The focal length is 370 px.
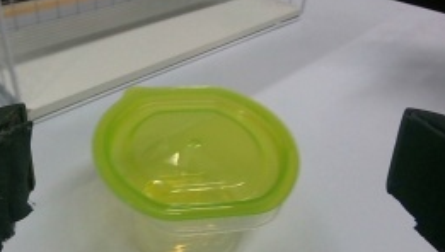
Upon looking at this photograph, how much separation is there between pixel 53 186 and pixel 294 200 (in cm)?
15.9

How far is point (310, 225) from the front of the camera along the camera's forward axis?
23.9 centimetres

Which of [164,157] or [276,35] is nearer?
[164,157]

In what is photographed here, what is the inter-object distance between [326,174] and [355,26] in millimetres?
313

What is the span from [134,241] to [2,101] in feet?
0.592

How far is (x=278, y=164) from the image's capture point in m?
0.192

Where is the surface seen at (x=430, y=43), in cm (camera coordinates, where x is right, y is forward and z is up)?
(25.9, 49.4, 10.5)

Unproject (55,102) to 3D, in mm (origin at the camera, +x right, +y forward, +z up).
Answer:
(-136, 286, 18)

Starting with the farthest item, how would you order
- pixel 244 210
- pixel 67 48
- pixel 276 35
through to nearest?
1. pixel 276 35
2. pixel 67 48
3. pixel 244 210

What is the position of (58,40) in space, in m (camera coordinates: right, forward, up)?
(-0.172, 0.368, 0.091)

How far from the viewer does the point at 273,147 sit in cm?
20.2

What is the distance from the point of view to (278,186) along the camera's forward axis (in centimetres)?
17.7

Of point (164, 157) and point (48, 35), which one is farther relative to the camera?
point (48, 35)

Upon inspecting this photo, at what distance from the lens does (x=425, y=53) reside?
18.39 inches

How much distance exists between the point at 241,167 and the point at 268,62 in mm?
236

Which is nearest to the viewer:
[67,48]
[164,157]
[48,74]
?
[164,157]

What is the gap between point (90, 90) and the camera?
30.8 cm

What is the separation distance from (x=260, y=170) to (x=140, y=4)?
354 millimetres

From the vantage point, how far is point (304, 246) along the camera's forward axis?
22.6 centimetres

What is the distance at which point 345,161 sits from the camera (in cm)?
29.2

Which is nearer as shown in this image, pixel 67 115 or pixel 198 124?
pixel 198 124

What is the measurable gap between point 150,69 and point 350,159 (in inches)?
7.55

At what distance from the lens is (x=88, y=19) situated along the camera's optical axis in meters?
0.417
